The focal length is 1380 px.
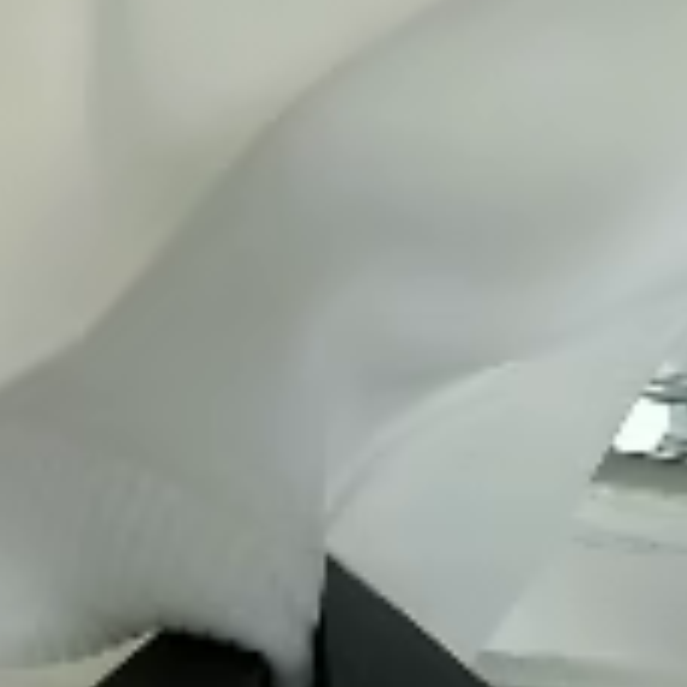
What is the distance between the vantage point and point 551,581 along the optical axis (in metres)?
0.383

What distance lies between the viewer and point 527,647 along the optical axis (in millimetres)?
393

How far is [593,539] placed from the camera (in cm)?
37.6

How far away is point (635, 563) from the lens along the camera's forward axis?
1.240ft
